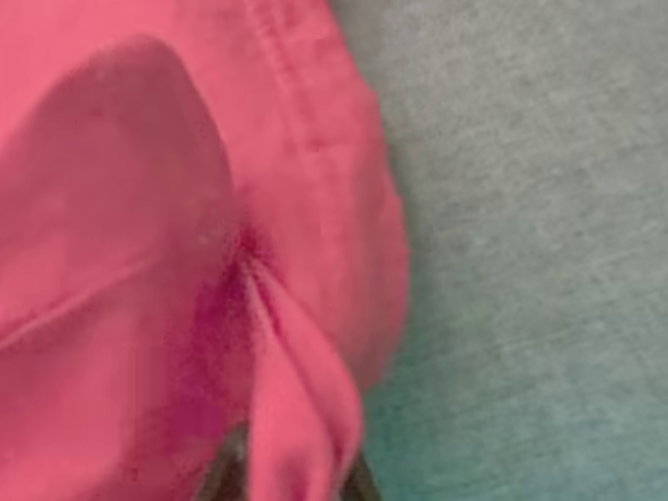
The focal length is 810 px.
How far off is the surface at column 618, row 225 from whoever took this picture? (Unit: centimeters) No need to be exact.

14 cm

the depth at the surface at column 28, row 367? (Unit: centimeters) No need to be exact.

10 cm

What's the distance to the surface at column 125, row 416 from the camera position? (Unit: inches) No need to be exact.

4 in

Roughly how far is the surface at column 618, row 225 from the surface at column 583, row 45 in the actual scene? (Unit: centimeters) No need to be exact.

4 cm

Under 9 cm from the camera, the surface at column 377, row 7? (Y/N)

N

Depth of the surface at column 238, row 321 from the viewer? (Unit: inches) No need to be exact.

4 in

